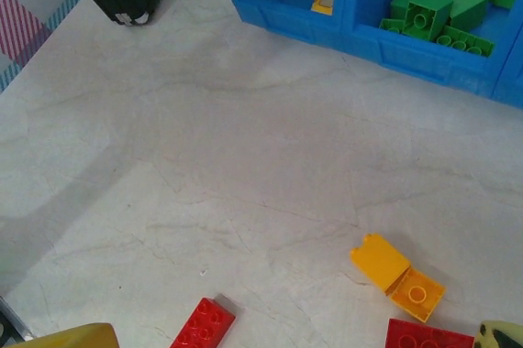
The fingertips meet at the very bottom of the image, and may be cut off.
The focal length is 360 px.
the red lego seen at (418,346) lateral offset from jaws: right by 0.095 m
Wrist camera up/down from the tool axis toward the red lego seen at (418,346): down
